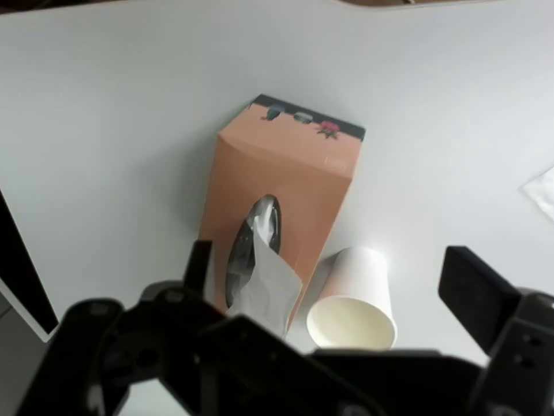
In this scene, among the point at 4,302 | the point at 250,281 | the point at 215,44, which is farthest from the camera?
the point at 4,302

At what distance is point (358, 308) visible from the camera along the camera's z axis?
49.6 centimetres

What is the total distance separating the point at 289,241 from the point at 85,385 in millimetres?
309

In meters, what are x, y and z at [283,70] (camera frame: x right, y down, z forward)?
(0.006, -0.141, 0.435)

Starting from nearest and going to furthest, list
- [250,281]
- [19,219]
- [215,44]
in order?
[250,281], [215,44], [19,219]

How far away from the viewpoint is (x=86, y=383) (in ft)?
0.263

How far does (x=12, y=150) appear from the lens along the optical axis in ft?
1.898

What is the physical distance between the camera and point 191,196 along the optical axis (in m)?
0.540

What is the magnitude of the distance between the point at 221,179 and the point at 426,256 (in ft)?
0.870

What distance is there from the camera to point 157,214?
0.569 metres

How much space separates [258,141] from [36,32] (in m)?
0.331

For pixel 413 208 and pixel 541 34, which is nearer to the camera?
pixel 541 34

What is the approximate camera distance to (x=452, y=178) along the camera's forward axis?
1.456ft

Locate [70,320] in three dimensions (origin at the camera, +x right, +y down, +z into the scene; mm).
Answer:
(-50, 27, 99)

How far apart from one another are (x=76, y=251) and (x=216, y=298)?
1.065 ft

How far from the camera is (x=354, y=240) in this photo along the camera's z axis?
509 mm

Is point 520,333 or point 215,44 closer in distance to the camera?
point 520,333

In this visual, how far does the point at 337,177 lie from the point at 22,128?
45.6 centimetres

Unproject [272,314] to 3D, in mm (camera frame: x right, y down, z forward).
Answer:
(-4, 86, 342)

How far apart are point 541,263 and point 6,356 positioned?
4.506 feet

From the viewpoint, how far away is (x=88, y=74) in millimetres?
490

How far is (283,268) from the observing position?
307 millimetres

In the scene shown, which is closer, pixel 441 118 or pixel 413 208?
pixel 441 118
